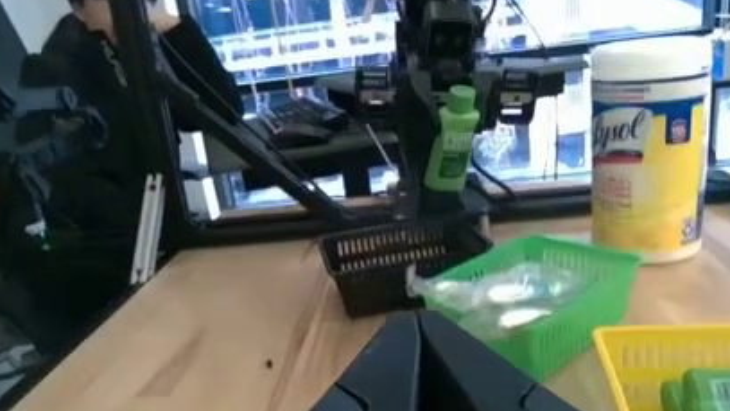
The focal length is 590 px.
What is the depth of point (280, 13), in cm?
355.8
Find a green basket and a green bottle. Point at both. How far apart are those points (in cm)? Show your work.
Green basket: pixel (555, 340), depth ≈ 41.7 cm
Green bottle: pixel (447, 171), depth ≈ 54.0 cm
Gap across the image ≈ 14.7 cm
Depth gap = 54.0 − 41.7 = 12.3 cm
Distance = √(gap across the image² + depth gap²) = √(14.7² + 12.3²) = 19.2 cm
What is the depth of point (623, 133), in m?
0.56
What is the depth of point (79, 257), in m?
0.86
